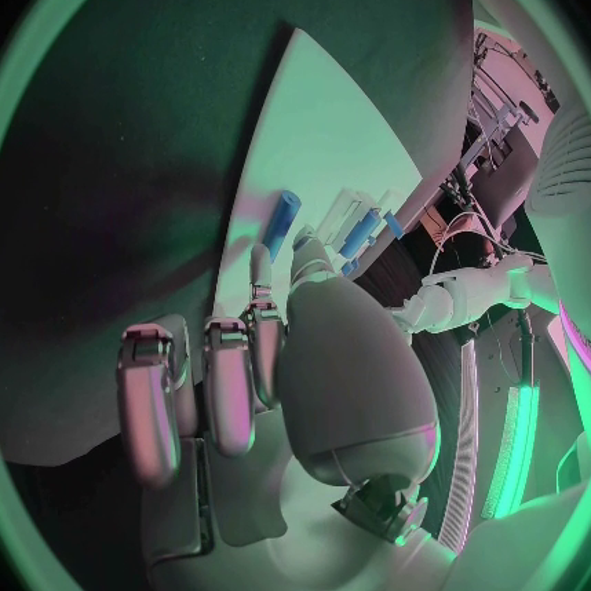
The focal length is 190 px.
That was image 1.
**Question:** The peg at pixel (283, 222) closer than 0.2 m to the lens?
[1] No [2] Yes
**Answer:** 2

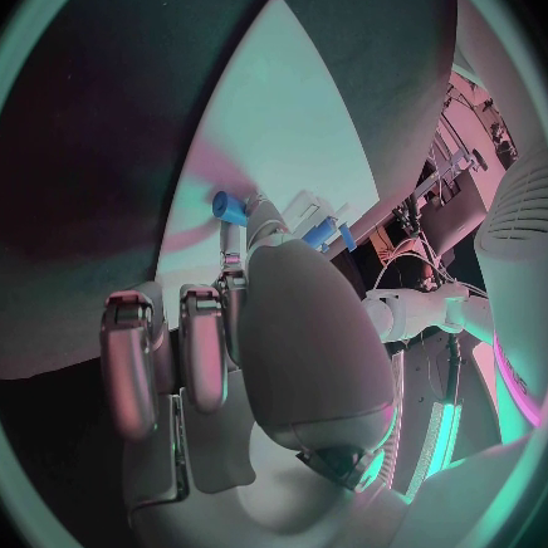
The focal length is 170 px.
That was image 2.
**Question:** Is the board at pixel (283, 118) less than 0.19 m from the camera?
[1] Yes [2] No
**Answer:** 1

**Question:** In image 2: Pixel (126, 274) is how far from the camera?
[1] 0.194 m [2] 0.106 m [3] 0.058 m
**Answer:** 2

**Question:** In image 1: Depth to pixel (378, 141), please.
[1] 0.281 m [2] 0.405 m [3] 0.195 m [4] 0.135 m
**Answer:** 4

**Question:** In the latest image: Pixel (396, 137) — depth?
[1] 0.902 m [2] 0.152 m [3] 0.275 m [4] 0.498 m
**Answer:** 2

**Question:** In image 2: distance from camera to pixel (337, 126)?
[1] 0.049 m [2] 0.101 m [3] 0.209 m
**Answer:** 2

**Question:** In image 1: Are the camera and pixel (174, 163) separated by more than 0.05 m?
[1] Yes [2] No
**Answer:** 1

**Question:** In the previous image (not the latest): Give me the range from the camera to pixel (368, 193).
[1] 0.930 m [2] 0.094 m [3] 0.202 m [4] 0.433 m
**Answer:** 3

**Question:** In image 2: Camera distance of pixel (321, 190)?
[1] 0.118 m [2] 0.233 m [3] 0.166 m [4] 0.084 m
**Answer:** 3

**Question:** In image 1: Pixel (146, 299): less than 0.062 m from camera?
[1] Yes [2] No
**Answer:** 2

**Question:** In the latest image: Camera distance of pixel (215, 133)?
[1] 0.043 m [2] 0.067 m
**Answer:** 2

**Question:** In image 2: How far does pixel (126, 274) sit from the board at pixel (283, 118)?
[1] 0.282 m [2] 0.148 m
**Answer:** 2

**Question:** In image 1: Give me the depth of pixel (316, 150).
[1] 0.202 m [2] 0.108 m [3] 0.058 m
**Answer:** 2

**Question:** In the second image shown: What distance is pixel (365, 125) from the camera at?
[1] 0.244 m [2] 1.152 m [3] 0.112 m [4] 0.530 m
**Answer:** 3

